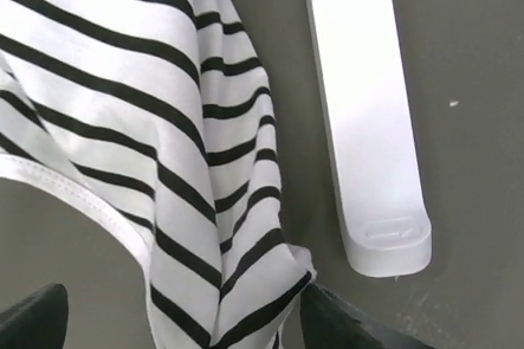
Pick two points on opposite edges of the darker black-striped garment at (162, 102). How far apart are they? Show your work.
Actual size ≈ 10.8 cm
Endpoints: (55, 196), (244, 32)
Size in the image = sqrt((244 - 55)^2 + (196 - 32)^2) = 250 px
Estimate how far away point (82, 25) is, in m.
0.175
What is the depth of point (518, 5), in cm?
18.0
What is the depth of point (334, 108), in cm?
17.5
